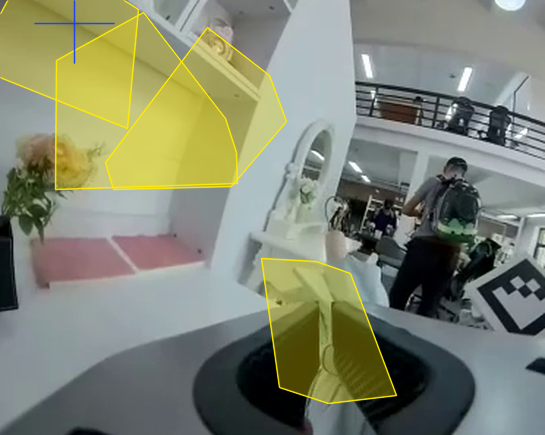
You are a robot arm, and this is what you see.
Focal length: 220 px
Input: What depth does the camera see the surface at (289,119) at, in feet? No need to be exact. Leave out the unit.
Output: 4
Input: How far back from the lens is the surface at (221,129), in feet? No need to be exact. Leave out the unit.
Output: 2
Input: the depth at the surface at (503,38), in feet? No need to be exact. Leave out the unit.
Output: 7
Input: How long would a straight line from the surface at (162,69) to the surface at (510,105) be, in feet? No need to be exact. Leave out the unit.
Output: 20
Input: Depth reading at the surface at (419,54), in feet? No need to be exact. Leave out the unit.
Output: 11
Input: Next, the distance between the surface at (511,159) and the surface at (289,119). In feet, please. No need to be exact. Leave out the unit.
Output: 14
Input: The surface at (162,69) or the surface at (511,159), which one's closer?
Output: surface at (162,69)
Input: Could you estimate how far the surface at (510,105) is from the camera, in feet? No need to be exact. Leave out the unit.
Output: 9
